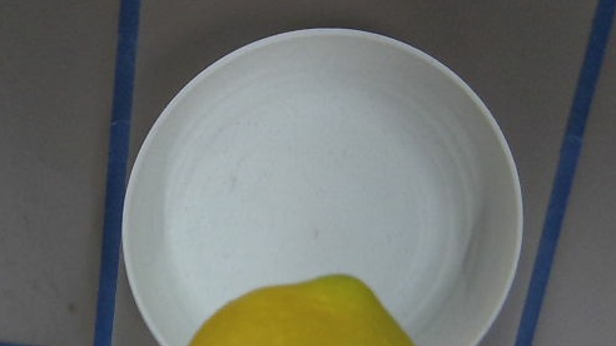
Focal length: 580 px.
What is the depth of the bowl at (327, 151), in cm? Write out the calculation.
True size: about 19.5 cm
Opposite edges: (127, 185), (521, 214)
Apparent size = sqrt((521 - 127)^2 + (214 - 185)^2) = 395 px
Distance from the camera = focal length * true size / apparent size = 580 * 19.5 / 395 = 28.6 cm
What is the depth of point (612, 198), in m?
0.312
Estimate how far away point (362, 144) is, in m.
0.301
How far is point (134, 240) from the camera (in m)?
0.293
